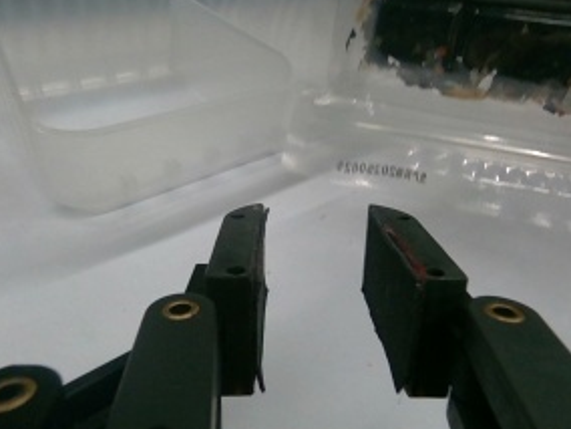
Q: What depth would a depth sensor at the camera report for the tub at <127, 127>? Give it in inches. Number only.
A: 7.5
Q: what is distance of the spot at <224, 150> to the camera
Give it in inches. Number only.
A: 9.7
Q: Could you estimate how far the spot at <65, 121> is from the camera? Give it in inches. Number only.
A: 10.7
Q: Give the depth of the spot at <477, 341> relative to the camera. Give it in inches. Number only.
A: 2.6
